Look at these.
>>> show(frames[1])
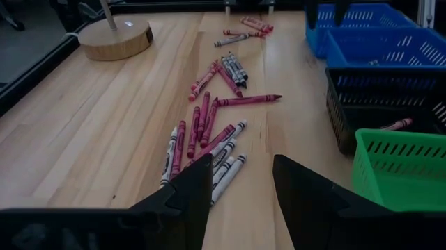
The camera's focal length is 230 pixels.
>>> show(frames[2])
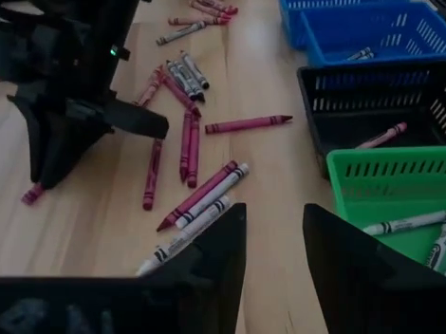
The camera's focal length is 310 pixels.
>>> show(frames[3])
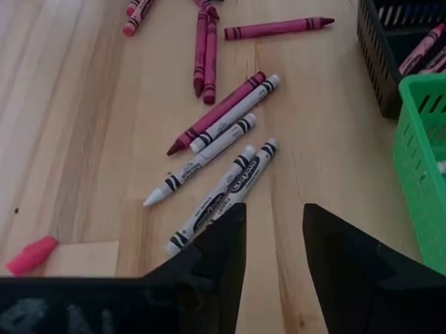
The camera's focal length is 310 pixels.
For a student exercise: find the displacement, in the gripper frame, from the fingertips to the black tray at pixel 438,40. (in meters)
right 0.137; up 0.066; forward 0.161
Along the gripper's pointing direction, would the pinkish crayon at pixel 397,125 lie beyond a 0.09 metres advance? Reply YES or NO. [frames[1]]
YES
